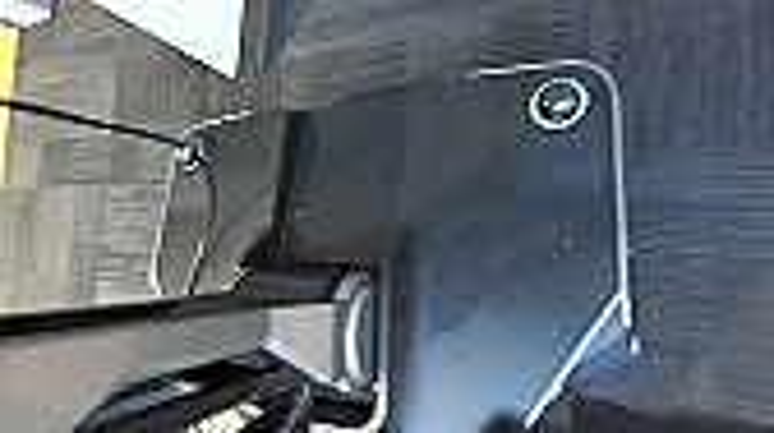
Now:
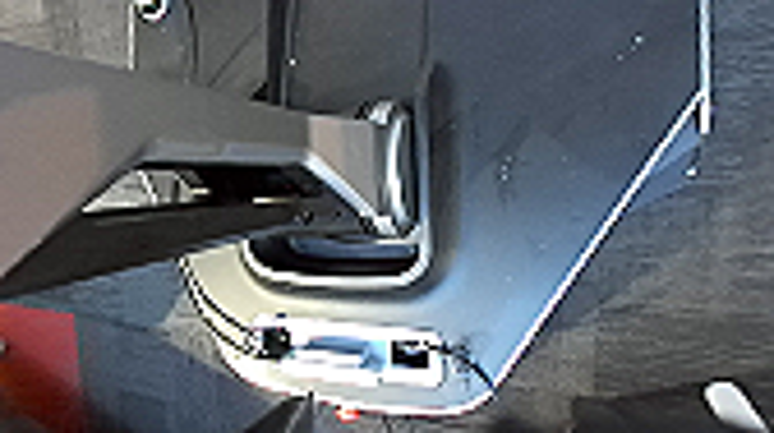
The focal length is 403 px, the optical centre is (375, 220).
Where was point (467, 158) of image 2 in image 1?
[426, 323]
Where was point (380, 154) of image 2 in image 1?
[338, 327]
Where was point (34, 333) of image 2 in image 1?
hidden
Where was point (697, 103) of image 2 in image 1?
[617, 303]
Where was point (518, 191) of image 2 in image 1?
[468, 358]
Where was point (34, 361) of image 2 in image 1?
out of view
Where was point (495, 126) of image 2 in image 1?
[450, 298]
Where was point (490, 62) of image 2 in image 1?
[449, 242]
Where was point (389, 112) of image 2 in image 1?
[355, 287]
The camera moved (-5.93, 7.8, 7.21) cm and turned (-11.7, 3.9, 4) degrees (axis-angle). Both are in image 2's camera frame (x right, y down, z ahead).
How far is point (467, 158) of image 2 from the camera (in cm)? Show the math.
Match in image 1: (426, 323)
Lens distortion: small
Corrected for the turn = (426, 323) rotated by (11.7, -3.9, -4) degrees = (401, 236)
Parallax in y = 236 − 158 = 78 px
Pixels from centre = 236 − 220 = 16 px
Depth = (focal length × move down − pixels from centre × move ahead) ÷ parallax = (403 × 7.8 − 16 × 7.21) ÷ 78 = (3143.4 − 115.36) ÷ 78 = 3028.04 ÷ 78 = 38.8 cm
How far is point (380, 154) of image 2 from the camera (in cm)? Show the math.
Match in image 1: (338, 327)
Lens distortion: small
Corrected for the turn = (338, 327) rotated by (11.7, -3.9, -4) degrees = (316, 246)
Parallax in y = 246 − 154 = 92 px
Pixels from centre = 246 − 220 = 26 px
Depth = (focal length × move down − pixels from centre × move ahead) ÷ parallax = (403 × 7.8 − 26 × 7.21) ÷ 92 = (3143.4 − 187.46) ÷ 92 = 2955.94 ÷ 92 = 32.1 cm
